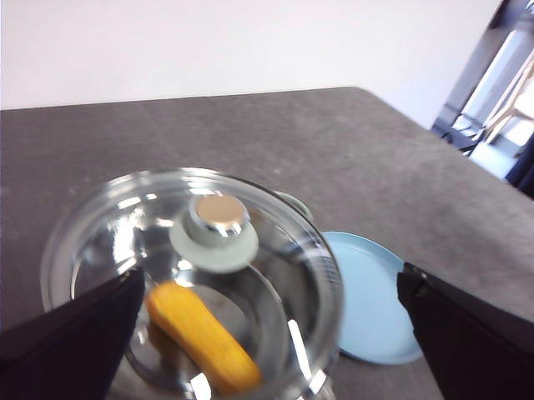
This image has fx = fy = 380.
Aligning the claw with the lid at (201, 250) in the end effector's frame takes 5.6 cm to the left and 6.7 cm down.
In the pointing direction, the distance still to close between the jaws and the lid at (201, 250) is 14.7 cm.
